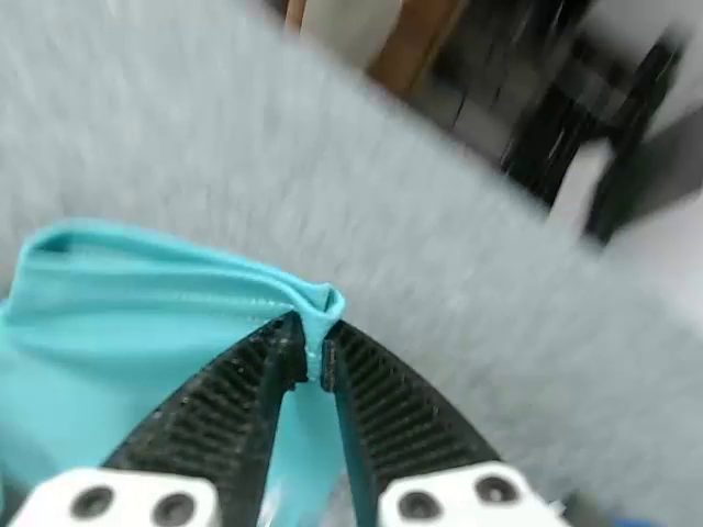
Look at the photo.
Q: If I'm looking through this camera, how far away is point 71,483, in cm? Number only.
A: 7.4
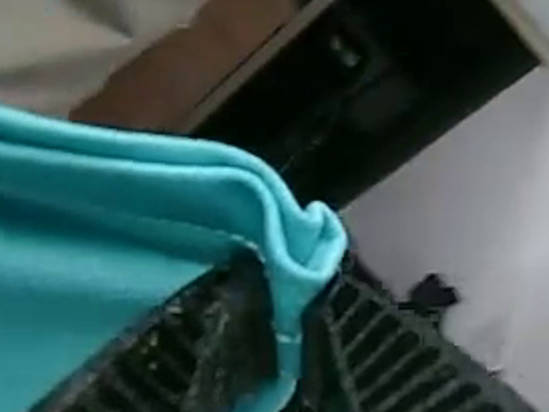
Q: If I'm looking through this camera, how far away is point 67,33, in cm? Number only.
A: 71.2
